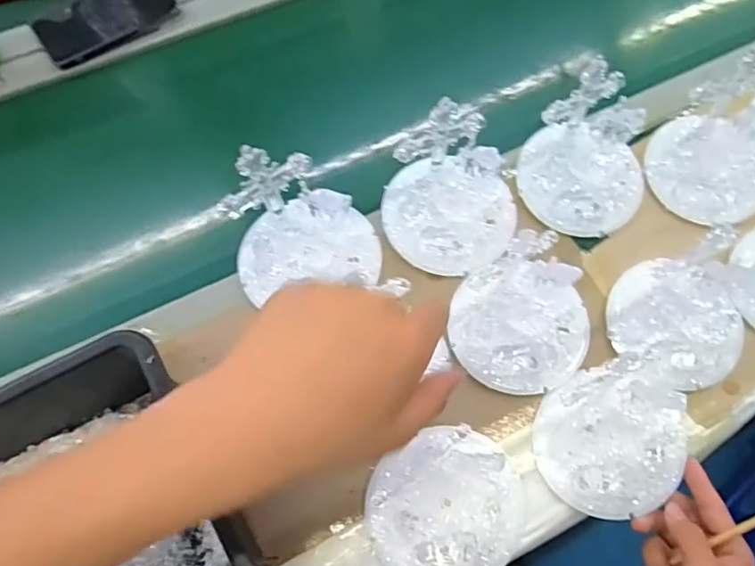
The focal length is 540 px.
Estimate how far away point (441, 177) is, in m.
0.431
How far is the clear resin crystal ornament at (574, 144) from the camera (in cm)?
51.6
